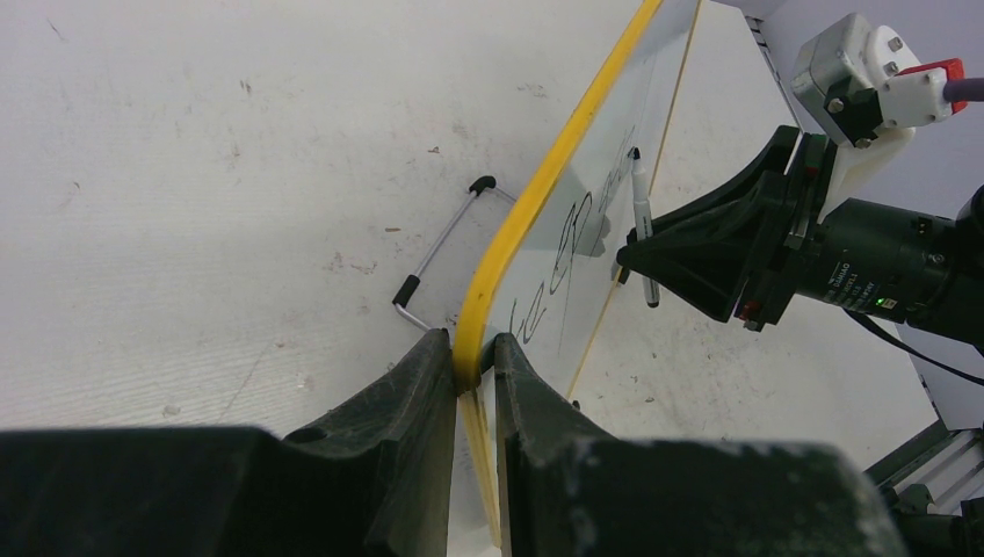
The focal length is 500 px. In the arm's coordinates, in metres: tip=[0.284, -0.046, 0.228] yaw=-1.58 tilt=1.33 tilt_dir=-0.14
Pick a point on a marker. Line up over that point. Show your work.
Marker: at (646, 225)
Where the gripper would land: (471, 341)
Error right in the picture ~ 0.160 m
Error up in the picture ~ 0.122 m
Picture right, in the arm's axes = (cos(yaw), sin(yaw)) = (cos(-1.58), sin(-1.58)) = (-0.009, -1.000)
Picture up, in the arm's axes = (-sin(yaw), cos(yaw)) = (1.000, -0.009)
Move = error right * picture right + error up * picture up = 0.160 * (-0.009, -1.000) + 0.122 * (1.000, -0.009) = (0.121, -0.161) m
Target = tip + move = (0.284, -0.046) + (0.121, -0.161) = (0.405, -0.207) m
Distance to move = sqrt(0.121**2 + (-0.161)**2) = 0.201 m
Lined up before the move (within 0.02 m)? 0.201 >= 0.02, so no
